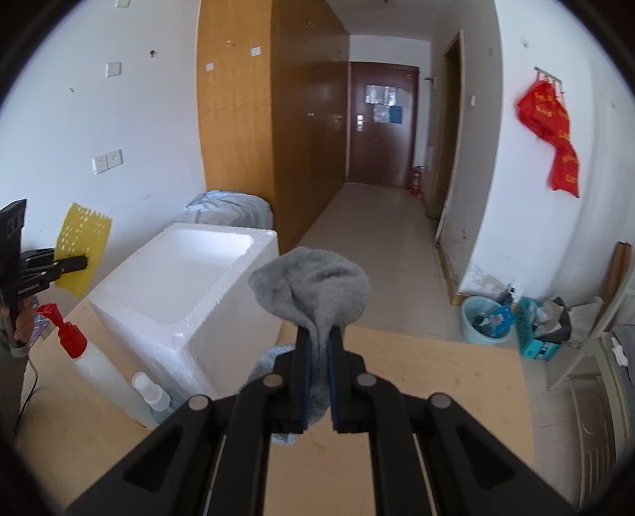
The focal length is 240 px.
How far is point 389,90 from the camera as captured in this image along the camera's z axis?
2.72 m

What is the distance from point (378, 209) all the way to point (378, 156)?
1177 millimetres

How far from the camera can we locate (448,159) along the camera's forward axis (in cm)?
216.3

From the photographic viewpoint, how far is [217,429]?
2.50 inches

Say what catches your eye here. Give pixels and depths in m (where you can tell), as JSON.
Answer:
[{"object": "desk", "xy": [437, 377], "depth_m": 0.286}, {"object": "brown door", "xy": [383, 101], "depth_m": 2.865}, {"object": "red hanging cloth", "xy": [554, 135]}]

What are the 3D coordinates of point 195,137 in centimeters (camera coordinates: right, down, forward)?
(-85.7, -93.0, 136.1)

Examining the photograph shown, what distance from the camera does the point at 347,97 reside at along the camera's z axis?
290.9 cm

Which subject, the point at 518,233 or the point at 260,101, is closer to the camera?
the point at 518,233

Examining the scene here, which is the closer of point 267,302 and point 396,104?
point 267,302

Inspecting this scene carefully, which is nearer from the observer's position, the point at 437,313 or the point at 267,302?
the point at 267,302

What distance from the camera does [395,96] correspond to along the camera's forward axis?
2756mm

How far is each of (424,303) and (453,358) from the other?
128.5cm

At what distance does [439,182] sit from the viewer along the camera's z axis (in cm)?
235.5

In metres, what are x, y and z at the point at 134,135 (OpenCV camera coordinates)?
(-1.012, -0.738, 0.894)

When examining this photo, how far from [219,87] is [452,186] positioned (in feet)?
6.32

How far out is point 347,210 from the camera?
2.74 metres

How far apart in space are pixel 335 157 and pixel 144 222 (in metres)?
2.37

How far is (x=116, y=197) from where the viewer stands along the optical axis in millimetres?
915
